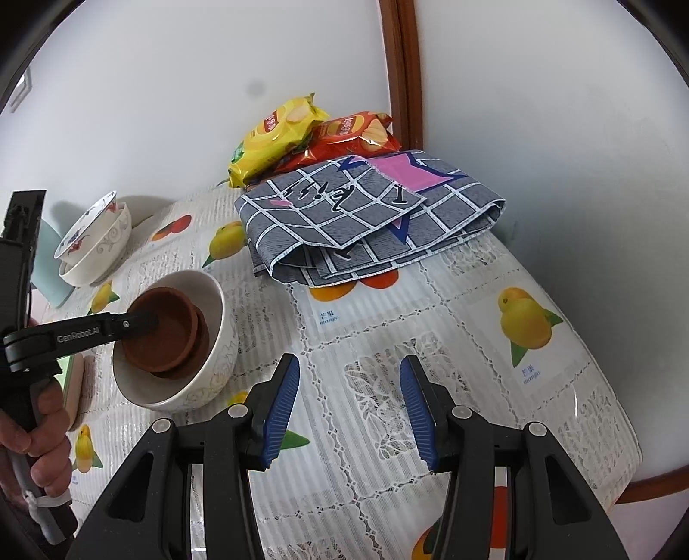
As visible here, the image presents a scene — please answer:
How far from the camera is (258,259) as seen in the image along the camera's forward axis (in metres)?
0.245

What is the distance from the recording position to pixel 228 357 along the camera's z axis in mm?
167

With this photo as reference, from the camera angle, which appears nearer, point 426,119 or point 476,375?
point 476,375

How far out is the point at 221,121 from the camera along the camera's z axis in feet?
1.247

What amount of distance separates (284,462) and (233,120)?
1.750ft

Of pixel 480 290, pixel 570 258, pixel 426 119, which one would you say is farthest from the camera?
pixel 426 119

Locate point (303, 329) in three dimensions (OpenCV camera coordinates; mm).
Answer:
(-39, 30, 219)

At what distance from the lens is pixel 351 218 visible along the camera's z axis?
0.255 meters

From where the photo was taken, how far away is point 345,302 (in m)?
0.231

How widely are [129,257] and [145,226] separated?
0.102 m

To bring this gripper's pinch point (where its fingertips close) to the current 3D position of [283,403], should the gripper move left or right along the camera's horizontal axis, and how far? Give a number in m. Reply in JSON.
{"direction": "left", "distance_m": 0.026}

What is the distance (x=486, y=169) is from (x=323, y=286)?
352 millimetres

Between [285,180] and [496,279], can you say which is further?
[285,180]

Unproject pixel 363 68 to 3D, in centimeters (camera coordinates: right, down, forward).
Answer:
(2.7, -45.6, 39.5)

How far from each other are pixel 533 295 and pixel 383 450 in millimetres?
185

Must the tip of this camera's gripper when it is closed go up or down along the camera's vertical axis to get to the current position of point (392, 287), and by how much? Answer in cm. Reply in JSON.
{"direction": "up", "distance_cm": 4.2}

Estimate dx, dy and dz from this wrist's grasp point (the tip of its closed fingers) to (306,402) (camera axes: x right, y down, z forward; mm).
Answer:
(-33, 43, 52)

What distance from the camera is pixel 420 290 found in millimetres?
228

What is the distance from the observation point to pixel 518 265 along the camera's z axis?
0.759 feet

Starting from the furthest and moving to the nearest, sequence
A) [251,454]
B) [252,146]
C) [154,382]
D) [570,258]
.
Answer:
[252,146] > [570,258] > [154,382] > [251,454]

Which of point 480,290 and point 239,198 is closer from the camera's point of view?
point 480,290

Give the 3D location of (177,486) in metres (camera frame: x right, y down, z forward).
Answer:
(-0.047, 0.053, 0.046)

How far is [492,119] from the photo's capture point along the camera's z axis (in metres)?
0.296

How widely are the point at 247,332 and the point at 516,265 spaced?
26.9cm

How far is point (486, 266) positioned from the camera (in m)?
0.234

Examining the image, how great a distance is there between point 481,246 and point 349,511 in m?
0.264

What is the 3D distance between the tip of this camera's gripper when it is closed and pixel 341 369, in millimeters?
68
